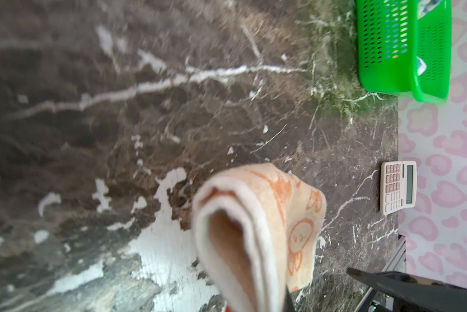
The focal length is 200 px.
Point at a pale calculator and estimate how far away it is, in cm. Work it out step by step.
Pixel: (399, 182)
Endpoints: (398, 161), (398, 209)
Size in the image = 209 - 161 = 48 px
Real size: about 11.6 cm
Depth = focal length * real size / size in the image = 200 * 11.6 / 48 = 48.3 cm
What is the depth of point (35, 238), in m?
0.114
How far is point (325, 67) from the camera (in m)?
0.306
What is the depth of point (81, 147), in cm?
12.6
